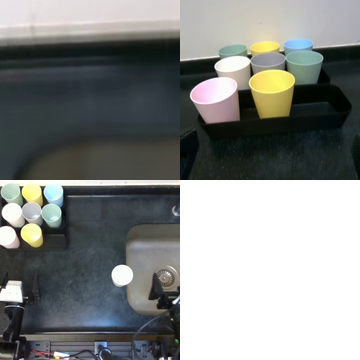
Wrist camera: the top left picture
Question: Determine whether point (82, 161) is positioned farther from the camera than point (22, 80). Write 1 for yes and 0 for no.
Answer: 0

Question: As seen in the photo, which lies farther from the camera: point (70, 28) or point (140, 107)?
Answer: Point (70, 28), it's more distant.

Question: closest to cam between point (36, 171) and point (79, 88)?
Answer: The nearer one is point (36, 171).

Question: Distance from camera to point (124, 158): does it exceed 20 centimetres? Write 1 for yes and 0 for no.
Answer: 1

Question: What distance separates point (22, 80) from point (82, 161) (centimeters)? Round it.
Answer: The distance is about 17 centimetres.

